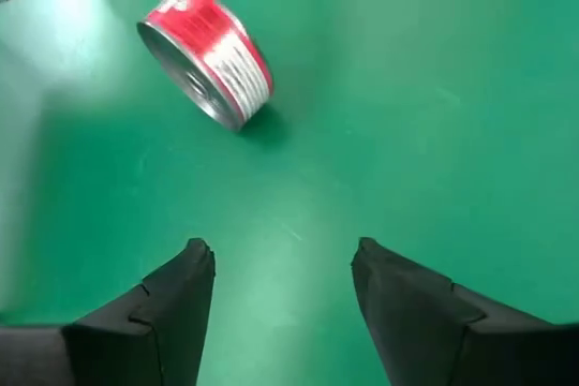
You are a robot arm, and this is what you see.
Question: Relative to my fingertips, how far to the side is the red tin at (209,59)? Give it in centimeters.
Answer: 3cm to the left

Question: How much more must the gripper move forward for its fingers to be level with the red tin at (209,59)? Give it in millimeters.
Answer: 92mm

